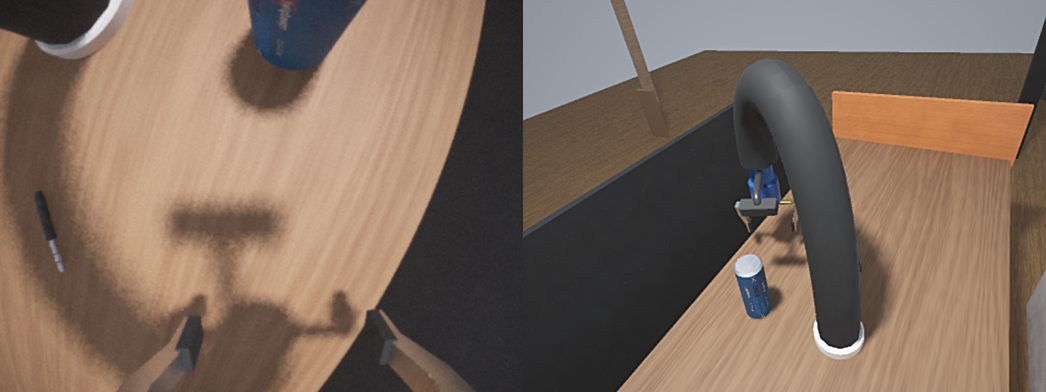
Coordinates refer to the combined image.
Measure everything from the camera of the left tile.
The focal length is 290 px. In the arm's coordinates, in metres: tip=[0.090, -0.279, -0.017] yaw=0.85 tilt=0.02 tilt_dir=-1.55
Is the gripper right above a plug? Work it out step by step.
Plug: pixel (49, 227)
Spot straight below the gripper: (280, 281)
Gap right in the image: about -0.188 m
Gap up in the image: about 0.045 m
Image right, in the arm's axes = (cos(yaw), sin(yaw)) = (cos(0.85), sin(0.85)) = (0.660, 0.751)
Image up, in the arm's axes = (-sin(yaw), cos(yaw)) = (-0.751, 0.660)
Move = gap right * image right + gap up * image up = -0.188 * (0.660, 0.751) + 0.045 * (-0.751, 0.660) = (-0.158, -0.111) m
Target = tip + move = (0.090, -0.279) + (-0.158, -0.111) = (-0.068, -0.390) m
Length of the move = sqrt((-0.158)^2 + (-0.111)^2) = 0.193 m
Lined up (within 0.02 m)? 0.193 >= 0.02, so no
